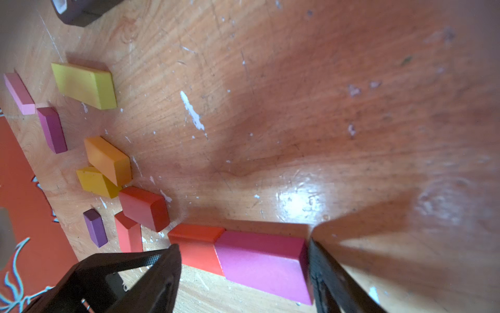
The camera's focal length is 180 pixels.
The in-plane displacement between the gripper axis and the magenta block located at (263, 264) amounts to 0.4 in to the right and 0.3 in down.
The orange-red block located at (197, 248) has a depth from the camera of 5.1 in.
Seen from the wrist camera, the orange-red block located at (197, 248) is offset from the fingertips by 1.4 in to the left.
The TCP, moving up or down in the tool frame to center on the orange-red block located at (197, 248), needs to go 1.1 in down.
